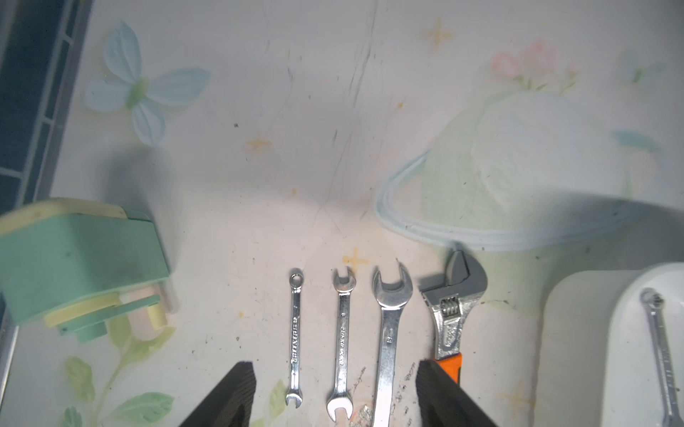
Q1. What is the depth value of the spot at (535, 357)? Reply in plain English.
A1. The camera is 21.8 cm from the spot at (535, 357).

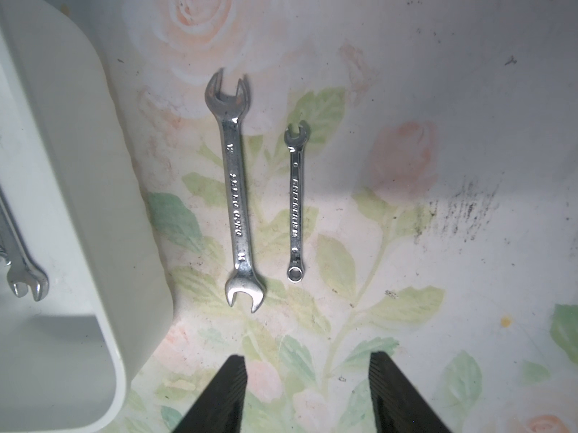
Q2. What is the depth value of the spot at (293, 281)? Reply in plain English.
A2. The camera is 17.7 cm from the spot at (293, 281).

